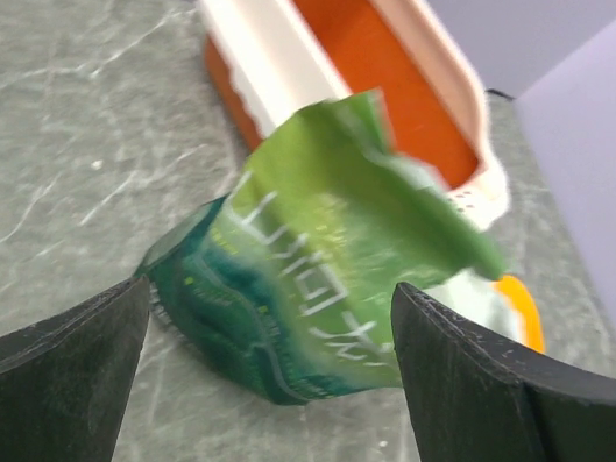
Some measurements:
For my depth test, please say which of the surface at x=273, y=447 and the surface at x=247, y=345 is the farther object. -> The surface at x=273, y=447.
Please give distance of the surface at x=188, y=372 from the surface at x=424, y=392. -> 12.8 inches.
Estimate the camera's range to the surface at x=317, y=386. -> 12.2 inches.
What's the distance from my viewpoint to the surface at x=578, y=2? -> 30.4 inches.
